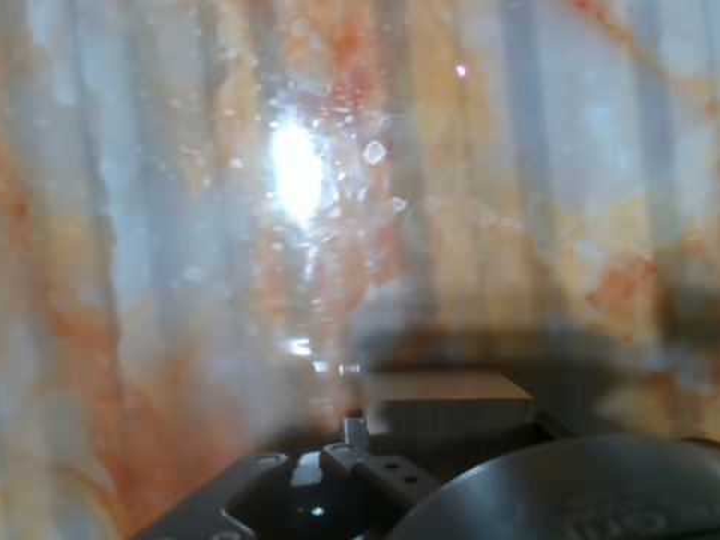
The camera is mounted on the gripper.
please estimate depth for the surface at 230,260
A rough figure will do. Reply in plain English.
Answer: The depth is 25 centimetres.
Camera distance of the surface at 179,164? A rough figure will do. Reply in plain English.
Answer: Roughly 24 centimetres from the viewpoint.
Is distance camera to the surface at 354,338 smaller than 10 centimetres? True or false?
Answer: false
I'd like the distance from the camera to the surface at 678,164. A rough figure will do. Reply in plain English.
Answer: That's 25 centimetres.
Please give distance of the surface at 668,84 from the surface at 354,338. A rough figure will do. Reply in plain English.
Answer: The distance is about 15 centimetres.
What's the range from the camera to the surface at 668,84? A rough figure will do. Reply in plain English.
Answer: Close to 25 centimetres.
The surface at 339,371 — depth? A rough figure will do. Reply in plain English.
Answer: Its depth is about 25 centimetres.
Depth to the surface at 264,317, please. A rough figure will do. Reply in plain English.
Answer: 25 centimetres, roughly.
